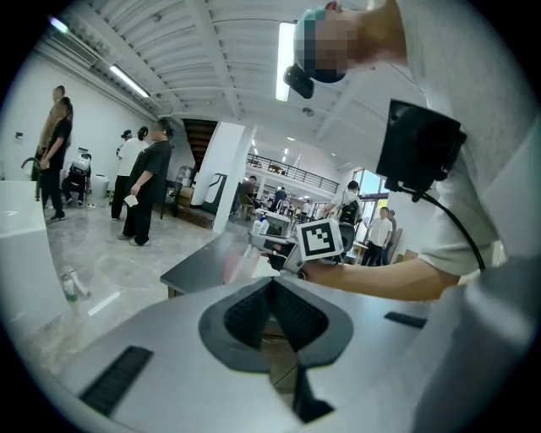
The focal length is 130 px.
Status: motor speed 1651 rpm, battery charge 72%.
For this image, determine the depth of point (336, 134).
2.09m
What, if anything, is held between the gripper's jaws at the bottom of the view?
The gripper does not appear to be holding anything.
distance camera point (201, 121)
2.84m
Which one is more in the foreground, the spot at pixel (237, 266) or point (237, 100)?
the spot at pixel (237, 266)
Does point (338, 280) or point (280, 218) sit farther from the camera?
point (280, 218)
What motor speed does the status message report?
1651 rpm
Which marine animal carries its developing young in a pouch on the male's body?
The seahorse
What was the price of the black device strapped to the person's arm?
The photo cannot show that.
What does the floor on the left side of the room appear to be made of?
The floor appears to be made of glossy, pale stone or tile.
